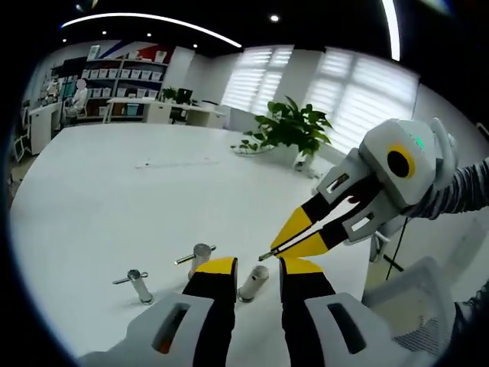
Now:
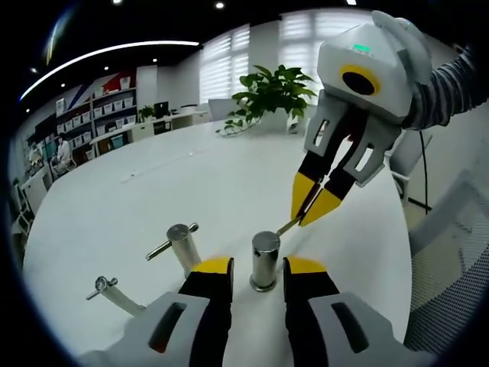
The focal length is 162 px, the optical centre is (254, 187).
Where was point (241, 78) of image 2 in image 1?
[269, 103]
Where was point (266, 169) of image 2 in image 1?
[266, 203]
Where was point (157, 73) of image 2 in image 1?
[192, 59]
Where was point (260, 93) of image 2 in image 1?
[281, 123]
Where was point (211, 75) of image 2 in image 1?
[241, 81]
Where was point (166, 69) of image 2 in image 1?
[202, 59]
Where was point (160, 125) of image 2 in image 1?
[177, 110]
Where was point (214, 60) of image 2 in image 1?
[249, 68]
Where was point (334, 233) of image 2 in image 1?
hidden
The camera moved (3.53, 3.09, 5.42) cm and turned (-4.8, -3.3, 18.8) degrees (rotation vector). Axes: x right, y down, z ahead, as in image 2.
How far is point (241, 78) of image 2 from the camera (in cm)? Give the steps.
Same point in image 1: (269, 103)
Lens distortion: too large to triangulate
Depth by eye ≈ 71.3 cm
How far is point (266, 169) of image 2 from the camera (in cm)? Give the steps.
Same point in image 1: (266, 203)
Lens distortion: small
Corrected for the turn = (266, 203) rotated by (4.8, 3.3, -18.8) degrees = (278, 183)
Disparity in y = 183 − 169 = 14 px
Pixels from centre = 183 − 187 = -4 px
Depth = (focal length × move down − pixels from centre × move ahead) / disparity = (162 × 3.09 − (-4) × 5.42) / 14 = (500.58 − (-21.68)) / 14 = 522.26 / 14 = 37.3 cm
